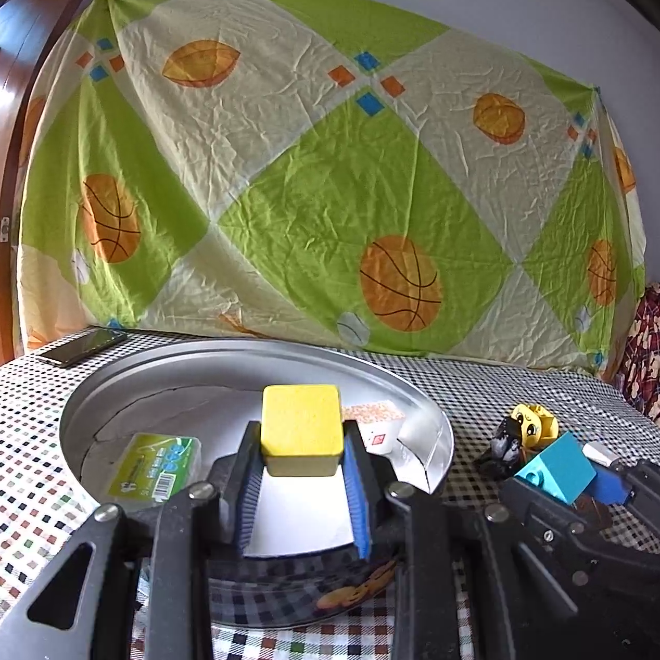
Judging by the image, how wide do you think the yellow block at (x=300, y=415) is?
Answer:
About 28 mm.
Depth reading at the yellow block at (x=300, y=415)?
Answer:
About 112 mm.
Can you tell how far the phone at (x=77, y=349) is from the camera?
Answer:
About 400 mm.
